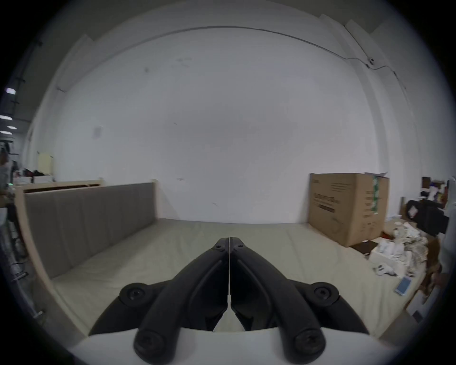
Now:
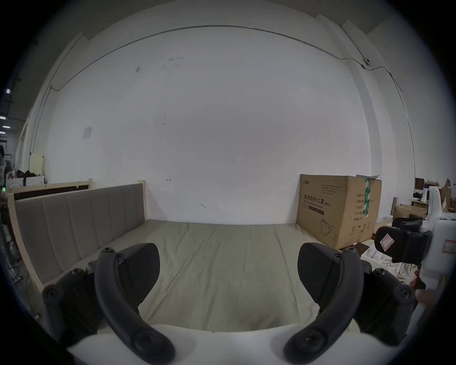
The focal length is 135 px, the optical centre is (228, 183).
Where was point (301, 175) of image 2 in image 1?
[310, 174]
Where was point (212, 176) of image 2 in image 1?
[224, 176]
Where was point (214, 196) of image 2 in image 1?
[226, 195]
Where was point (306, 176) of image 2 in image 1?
[316, 175]
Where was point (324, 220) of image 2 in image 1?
[334, 218]
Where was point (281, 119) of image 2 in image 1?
[290, 119]
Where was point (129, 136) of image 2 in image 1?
[141, 137]
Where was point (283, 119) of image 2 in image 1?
[293, 119]
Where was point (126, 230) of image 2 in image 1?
[137, 228]
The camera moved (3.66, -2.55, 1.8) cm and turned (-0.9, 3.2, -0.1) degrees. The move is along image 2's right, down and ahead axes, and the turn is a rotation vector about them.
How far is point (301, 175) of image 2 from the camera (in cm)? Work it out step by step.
In image 1: (310, 174)
Lens distortion: too large to triangulate
Depth by eye ≈ 122.7 cm
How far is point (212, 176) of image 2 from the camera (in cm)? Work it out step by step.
In image 1: (224, 176)
Lens distortion: small
With the camera's turn undone = (224, 176) rotated by (0.9, -3.2, 0.1) degrees = (216, 174)
Disparity in x = 216 − 212 = 4 px, too small to triangulate
Depth by eye ≈ 119.9 cm
